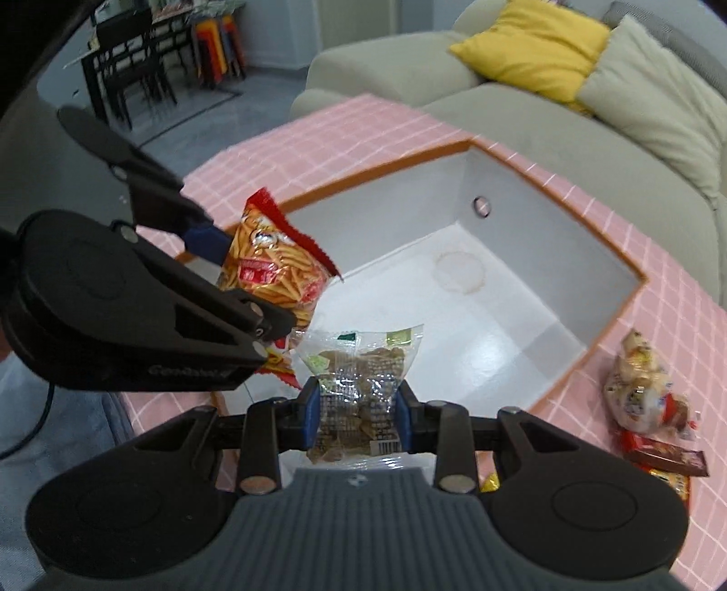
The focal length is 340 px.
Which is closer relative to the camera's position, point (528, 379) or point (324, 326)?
point (528, 379)

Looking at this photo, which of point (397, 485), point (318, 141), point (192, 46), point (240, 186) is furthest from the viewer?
point (192, 46)

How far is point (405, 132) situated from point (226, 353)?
0.56 metres

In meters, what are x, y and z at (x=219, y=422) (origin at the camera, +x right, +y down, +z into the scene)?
(-0.038, 0.031, 0.084)

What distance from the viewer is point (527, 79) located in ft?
2.12

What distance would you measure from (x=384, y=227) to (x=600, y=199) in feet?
1.31

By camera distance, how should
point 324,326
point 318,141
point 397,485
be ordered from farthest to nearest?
point 318,141 → point 324,326 → point 397,485

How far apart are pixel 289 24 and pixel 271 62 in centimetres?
40.6

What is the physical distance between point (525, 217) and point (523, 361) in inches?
5.35

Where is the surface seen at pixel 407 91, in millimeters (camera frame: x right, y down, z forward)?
(107, -479, 642)

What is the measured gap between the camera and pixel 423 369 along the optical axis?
0.29 metres

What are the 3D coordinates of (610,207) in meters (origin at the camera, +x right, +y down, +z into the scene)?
(0.411, -0.163, 0.428)

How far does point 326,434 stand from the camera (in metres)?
0.13

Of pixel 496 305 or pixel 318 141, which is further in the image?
pixel 318 141

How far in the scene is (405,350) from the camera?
14.8cm

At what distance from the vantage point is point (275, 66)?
1942 millimetres

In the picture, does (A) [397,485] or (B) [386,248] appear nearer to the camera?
(A) [397,485]

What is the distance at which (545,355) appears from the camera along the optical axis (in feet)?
0.94

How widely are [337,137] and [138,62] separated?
2.74 metres

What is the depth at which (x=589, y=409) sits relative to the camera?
25.3 centimetres

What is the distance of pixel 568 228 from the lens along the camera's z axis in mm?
248

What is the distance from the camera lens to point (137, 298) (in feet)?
0.23

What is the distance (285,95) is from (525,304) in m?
1.95
